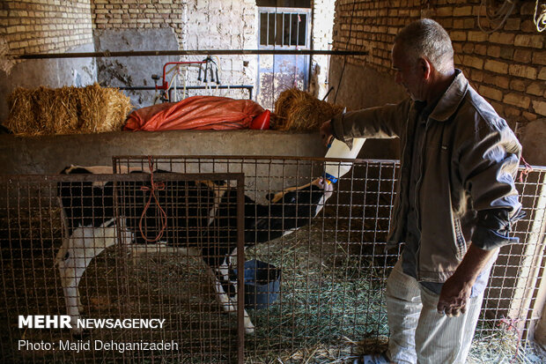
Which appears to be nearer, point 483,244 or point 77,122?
point 483,244

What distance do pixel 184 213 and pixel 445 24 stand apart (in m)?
3.36

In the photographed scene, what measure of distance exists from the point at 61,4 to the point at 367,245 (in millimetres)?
8600

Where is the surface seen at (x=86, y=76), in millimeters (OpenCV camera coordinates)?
(-4904, -2783, 11734)

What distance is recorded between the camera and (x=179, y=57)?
1361 cm

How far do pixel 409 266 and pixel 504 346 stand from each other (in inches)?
64.0

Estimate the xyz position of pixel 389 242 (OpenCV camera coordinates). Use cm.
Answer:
(69, 36, 263)

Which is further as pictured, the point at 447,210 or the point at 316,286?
the point at 316,286

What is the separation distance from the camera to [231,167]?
19.3 ft

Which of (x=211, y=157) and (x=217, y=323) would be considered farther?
(x=217, y=323)

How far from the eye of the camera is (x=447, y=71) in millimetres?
2119

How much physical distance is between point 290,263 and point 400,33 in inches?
133

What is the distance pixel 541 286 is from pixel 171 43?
12248 millimetres

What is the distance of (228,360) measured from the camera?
10.9ft

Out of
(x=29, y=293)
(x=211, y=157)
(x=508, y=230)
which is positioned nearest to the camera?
(x=508, y=230)

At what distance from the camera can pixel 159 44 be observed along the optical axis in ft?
43.5

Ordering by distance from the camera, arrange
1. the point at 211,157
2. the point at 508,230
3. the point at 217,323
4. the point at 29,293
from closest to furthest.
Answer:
the point at 508,230, the point at 211,157, the point at 217,323, the point at 29,293

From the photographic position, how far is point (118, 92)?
226 inches

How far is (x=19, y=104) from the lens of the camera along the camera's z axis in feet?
17.1

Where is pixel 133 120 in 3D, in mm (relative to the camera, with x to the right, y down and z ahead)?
(-1792, -792, 5723)

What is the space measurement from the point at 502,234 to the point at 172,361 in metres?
2.50

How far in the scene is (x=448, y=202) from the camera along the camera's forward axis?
7.06 feet

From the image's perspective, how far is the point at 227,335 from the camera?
12.1 ft
